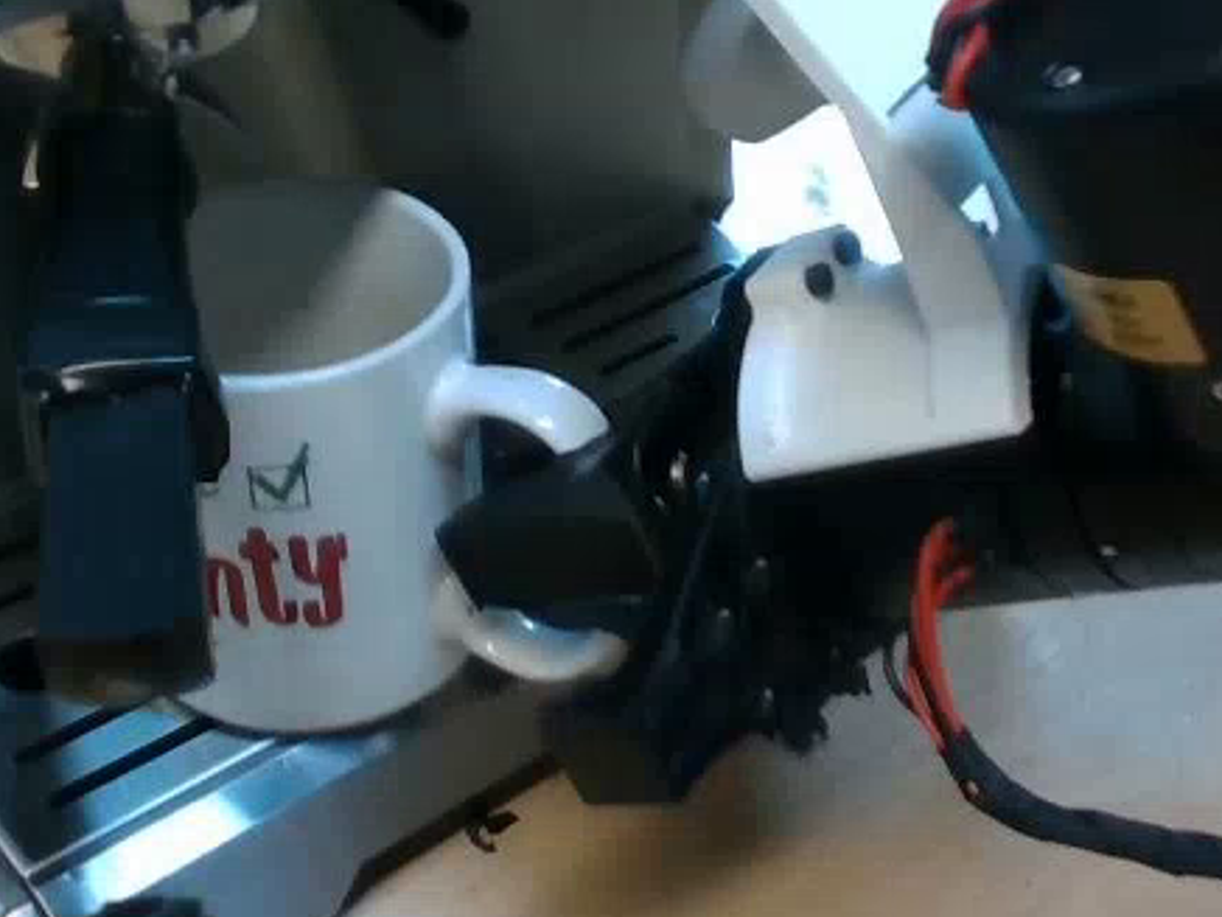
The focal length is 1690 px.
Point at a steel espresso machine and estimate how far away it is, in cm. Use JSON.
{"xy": [35, 803], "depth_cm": 35.9}
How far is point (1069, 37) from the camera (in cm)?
20.3
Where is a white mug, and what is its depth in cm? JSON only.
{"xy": [334, 298], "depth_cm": 36.0}
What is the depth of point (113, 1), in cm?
28.3
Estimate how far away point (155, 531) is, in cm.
22.1
